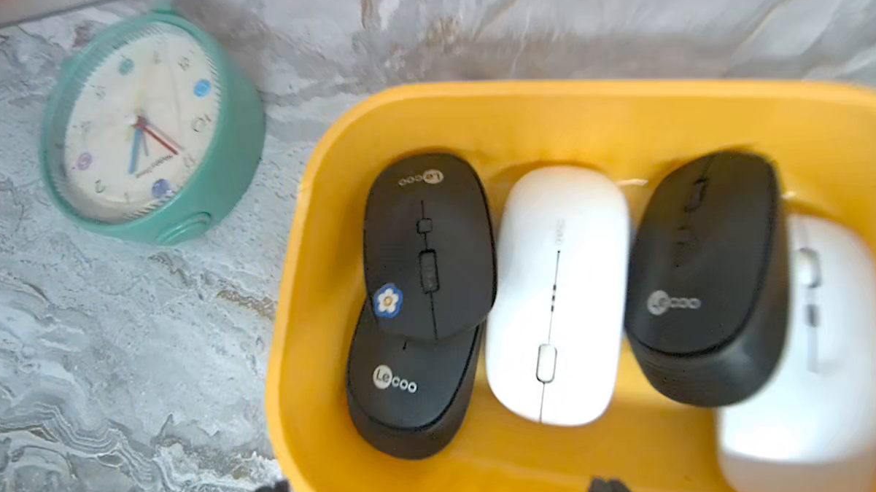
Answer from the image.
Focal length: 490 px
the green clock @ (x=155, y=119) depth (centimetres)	28
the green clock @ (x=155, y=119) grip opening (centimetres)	12
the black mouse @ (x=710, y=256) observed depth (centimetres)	18
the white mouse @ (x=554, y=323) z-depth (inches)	8
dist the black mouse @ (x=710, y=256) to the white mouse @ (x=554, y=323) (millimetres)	63
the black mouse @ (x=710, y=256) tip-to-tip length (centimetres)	9
